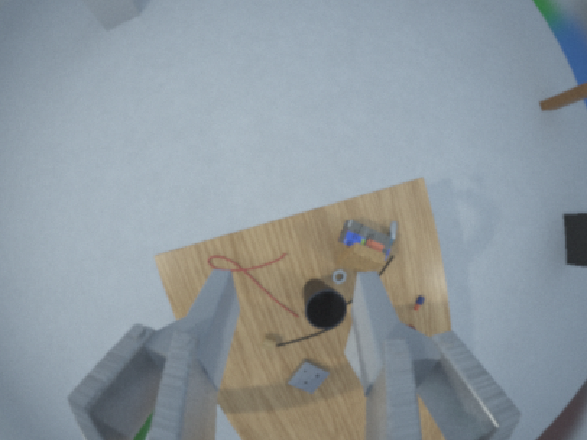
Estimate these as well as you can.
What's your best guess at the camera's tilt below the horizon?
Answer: About 86°
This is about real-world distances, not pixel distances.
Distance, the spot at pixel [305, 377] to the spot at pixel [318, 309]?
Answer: About 17 centimeters
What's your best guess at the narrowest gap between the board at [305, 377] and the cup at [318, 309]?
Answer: About 13 centimeters
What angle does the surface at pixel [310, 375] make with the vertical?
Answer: About 89°
